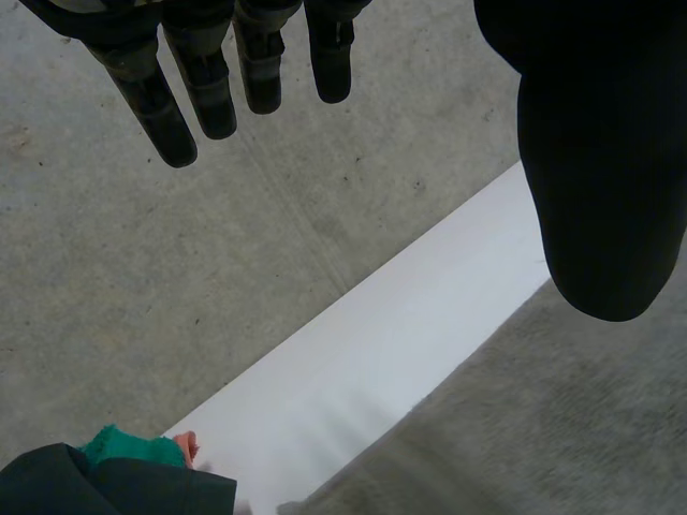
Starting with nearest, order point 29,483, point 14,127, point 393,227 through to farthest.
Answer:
point 29,483, point 14,127, point 393,227

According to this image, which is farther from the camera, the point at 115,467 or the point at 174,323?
the point at 174,323

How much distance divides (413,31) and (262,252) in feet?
1.519

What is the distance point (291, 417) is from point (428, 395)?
0.150 meters

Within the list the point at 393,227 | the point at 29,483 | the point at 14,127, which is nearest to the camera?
the point at 29,483

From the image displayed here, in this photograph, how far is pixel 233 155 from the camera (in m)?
0.609

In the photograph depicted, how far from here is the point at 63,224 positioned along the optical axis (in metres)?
0.528

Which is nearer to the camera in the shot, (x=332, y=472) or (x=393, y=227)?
(x=332, y=472)

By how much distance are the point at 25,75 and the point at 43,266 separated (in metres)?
0.234

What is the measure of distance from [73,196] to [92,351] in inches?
7.89

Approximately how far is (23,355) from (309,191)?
432 millimetres

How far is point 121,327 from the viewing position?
0.556m

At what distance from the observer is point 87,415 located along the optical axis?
542 mm

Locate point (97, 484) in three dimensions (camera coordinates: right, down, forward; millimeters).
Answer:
(-155, 140, 262)

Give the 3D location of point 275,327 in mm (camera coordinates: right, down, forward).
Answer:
(-105, 101, 637)

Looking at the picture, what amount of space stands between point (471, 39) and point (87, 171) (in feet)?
2.221

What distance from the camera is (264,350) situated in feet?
2.067

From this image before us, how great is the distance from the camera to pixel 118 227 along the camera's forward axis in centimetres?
55.2

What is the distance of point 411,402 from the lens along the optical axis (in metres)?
0.335

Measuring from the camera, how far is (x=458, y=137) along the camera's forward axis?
0.762m

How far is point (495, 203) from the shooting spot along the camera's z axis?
0.656 meters

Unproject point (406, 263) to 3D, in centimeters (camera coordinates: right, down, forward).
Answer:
(9.4, 0.4, 64.2)

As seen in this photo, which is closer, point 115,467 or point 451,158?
point 115,467
